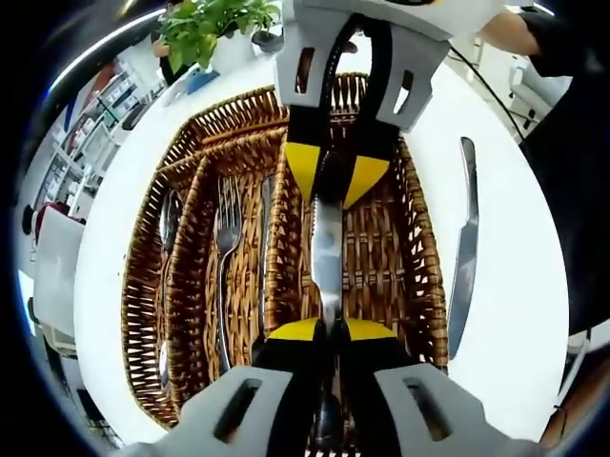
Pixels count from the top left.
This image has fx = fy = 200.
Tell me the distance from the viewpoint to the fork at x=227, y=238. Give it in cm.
16.0 cm
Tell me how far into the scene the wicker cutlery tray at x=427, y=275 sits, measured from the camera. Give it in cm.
8.9 cm
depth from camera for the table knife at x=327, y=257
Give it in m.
0.139 m
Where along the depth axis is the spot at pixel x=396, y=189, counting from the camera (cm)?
14.5 cm
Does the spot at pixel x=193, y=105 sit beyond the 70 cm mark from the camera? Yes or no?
no
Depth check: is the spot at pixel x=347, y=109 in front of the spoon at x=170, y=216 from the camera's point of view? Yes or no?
no
